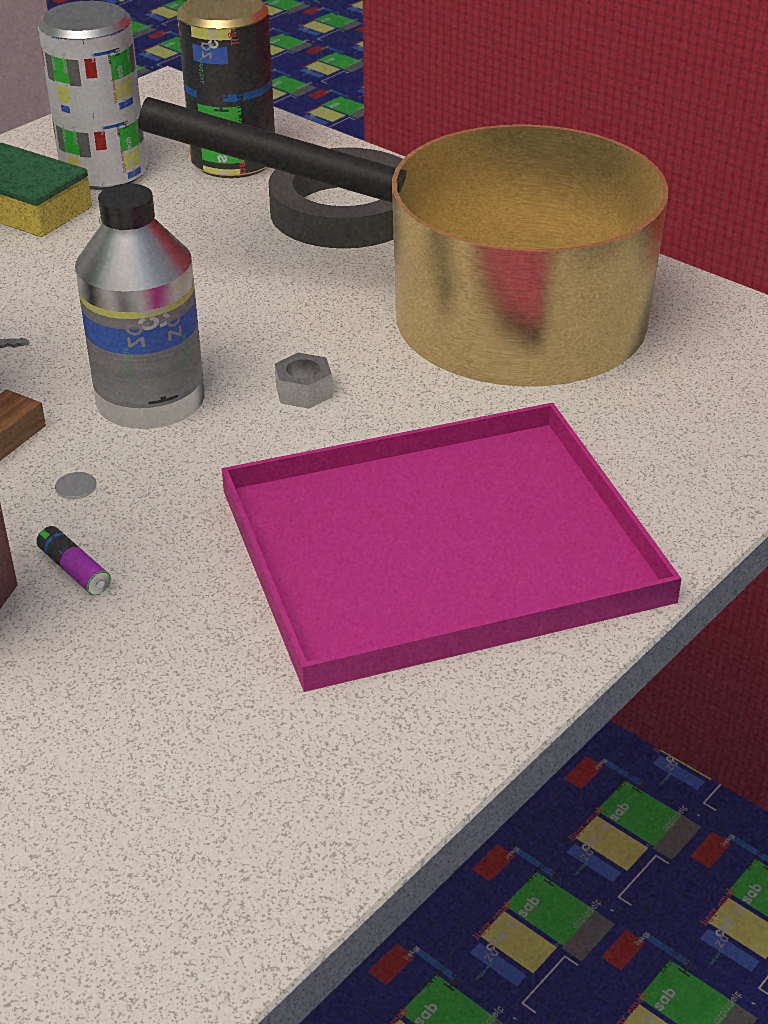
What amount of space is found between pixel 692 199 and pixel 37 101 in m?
0.626

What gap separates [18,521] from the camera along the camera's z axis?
32.54 inches

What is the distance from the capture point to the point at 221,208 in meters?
1.108

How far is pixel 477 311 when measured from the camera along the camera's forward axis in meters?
0.899

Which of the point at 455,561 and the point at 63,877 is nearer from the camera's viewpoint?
the point at 63,877

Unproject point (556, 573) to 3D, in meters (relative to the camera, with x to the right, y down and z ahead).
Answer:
(0.090, 0.032, 0.786)

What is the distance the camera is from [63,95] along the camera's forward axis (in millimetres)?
1086

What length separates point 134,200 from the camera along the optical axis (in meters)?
0.830

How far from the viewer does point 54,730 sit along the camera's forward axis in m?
0.706

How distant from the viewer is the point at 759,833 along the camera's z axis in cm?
164.6

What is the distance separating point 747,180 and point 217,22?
489mm

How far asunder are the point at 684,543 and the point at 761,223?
0.587 metres

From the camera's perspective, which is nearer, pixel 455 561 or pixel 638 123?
pixel 455 561

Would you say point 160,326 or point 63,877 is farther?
point 160,326

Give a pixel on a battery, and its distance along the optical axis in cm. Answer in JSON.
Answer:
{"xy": [73, 560], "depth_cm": 78.0}

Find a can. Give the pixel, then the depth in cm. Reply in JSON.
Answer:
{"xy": [94, 90], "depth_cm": 107.9}

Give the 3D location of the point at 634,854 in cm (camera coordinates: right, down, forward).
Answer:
(27.0, 36.9, 162.5)

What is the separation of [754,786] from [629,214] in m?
0.877

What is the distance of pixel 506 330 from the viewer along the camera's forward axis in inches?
35.48
